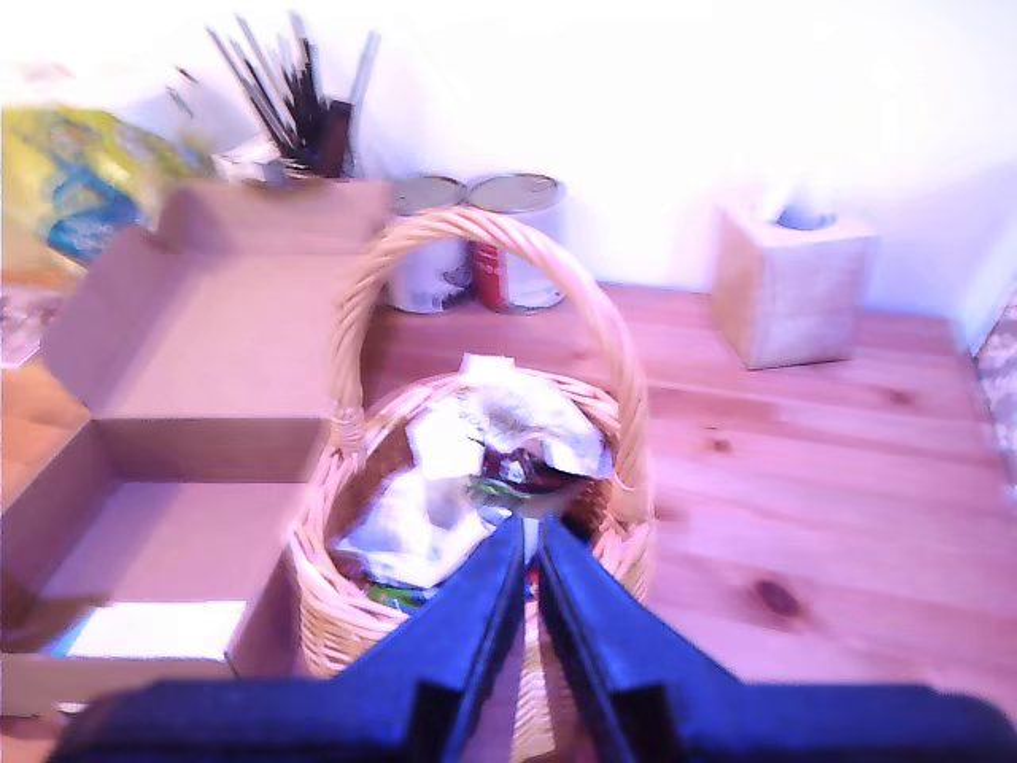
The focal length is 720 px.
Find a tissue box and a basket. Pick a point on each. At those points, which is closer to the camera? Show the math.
Tissue box: pixel (790, 278), depth ≈ 61.5 cm
Basket: pixel (320, 590), depth ≈ 32.9 cm
Comparison: 32.9 < 61.5
Answer: basket
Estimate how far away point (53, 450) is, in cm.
50.8
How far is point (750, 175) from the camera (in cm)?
71.6
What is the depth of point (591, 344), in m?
0.721
